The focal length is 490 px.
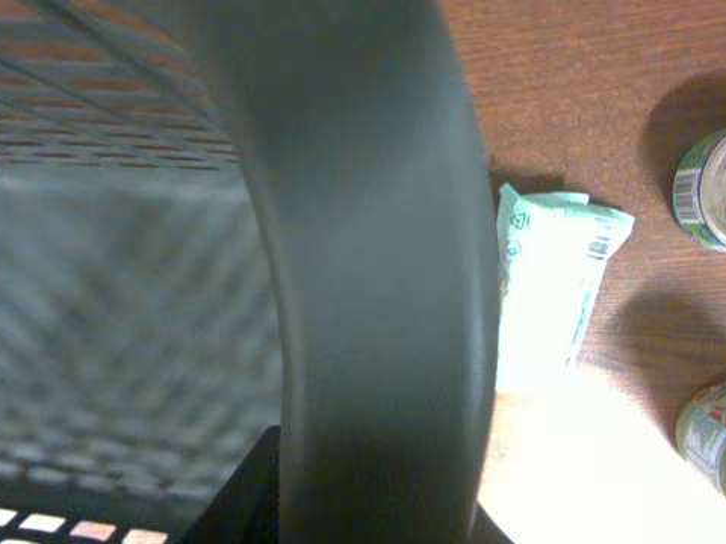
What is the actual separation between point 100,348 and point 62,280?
52 millimetres

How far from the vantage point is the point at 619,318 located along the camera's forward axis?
0.31m

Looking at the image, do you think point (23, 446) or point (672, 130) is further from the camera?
point (23, 446)

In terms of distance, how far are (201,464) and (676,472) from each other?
0.30 metres

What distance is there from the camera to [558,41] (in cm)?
29.3

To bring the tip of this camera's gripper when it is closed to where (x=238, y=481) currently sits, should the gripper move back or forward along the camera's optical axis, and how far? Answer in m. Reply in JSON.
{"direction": "back", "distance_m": 0.025}

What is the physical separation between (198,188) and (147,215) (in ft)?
0.13

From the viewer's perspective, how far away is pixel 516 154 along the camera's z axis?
303 millimetres

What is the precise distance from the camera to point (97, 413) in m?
0.32

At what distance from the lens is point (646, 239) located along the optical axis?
0.30 meters

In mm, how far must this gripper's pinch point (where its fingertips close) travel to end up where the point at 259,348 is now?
221

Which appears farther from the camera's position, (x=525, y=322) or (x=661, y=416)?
(x=661, y=416)

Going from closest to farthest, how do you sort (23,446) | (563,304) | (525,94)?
(563,304)
(525,94)
(23,446)

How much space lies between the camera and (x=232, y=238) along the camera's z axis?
300mm

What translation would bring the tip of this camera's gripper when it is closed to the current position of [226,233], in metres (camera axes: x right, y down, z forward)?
(-0.081, -0.058, 0.206)

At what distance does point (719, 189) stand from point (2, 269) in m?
0.44

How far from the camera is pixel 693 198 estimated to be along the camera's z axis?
0.889ft

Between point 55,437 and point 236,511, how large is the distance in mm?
337

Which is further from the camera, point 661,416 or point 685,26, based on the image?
point 661,416

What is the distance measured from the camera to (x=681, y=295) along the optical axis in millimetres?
303

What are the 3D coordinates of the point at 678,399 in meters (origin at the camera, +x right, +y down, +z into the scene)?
(0.197, 0.080, 0.311)

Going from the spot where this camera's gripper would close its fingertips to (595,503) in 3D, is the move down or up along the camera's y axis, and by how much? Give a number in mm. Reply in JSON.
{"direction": "down", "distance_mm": 118}

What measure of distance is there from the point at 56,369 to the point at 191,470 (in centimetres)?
11.4

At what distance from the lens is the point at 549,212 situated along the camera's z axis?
272 millimetres

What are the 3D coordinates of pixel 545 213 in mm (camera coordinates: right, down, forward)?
(100, -32, 272)

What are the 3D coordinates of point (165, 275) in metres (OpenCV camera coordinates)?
(-0.126, 0.002, 0.308)

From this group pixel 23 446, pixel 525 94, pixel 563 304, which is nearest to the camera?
pixel 563 304
